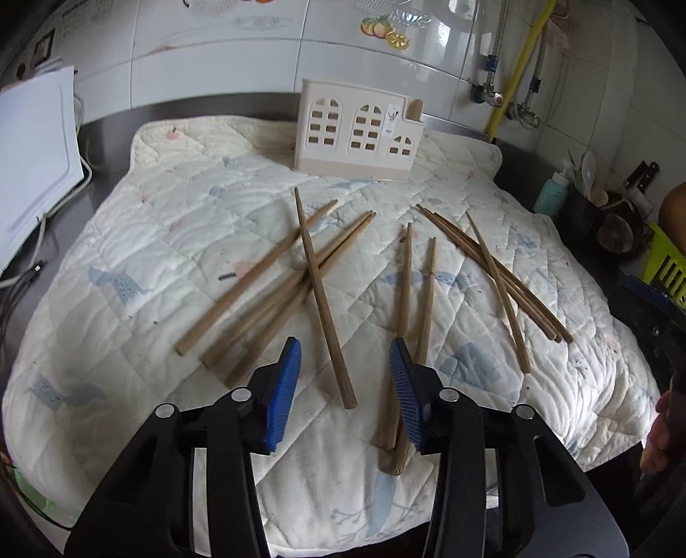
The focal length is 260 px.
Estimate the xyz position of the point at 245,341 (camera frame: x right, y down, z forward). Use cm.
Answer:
(-6.5, 4.1, 15.8)

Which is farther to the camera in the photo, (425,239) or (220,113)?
(220,113)

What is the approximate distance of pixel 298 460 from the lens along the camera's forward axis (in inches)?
4.37

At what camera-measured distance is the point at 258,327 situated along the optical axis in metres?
0.168

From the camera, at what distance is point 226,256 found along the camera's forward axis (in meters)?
0.210

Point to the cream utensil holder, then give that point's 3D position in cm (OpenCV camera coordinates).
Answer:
[358,130], at (1.7, -20.9, 33.6)

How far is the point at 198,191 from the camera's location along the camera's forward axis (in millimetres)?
289

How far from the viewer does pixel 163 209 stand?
0.819 feet

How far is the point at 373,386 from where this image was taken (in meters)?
0.151

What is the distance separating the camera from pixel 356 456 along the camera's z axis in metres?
0.118

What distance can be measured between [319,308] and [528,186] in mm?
715

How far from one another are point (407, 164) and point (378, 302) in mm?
285

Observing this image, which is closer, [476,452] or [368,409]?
[476,452]

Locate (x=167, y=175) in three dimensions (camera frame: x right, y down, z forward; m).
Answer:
(-0.274, -0.157, 0.316)

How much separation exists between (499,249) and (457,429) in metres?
0.309

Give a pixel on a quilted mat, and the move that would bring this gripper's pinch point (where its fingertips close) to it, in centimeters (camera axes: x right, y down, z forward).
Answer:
[180,223], offset (-17.4, -9.1, 10.4)

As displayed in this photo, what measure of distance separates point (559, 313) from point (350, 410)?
0.870 feet

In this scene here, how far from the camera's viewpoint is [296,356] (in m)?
0.110

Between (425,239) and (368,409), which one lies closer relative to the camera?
(368,409)
